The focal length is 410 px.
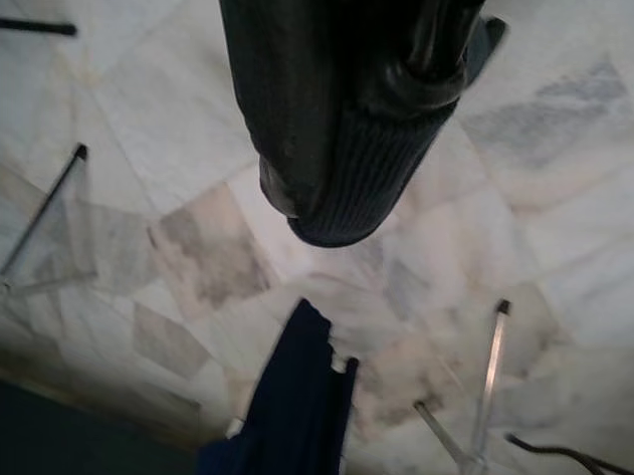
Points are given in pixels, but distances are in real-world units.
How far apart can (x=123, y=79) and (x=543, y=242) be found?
1.000 m

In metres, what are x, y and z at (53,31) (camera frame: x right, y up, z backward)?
(-0.590, 0.462, -0.907)

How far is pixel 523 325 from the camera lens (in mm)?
900

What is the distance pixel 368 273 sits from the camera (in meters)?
0.906

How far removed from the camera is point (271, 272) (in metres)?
0.856

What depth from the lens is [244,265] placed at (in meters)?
0.852

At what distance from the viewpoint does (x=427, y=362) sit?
2.865ft

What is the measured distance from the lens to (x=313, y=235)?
0.289ft

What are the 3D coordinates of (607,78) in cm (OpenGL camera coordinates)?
(52.9, 28.9, -72.9)

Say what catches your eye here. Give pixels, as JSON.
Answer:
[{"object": "cloth", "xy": [339, 117]}]

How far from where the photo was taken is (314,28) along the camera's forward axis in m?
0.076

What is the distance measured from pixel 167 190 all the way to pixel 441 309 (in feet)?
2.151

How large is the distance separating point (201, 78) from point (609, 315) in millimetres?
1029

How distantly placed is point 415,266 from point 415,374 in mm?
228

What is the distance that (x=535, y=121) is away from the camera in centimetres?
77.7
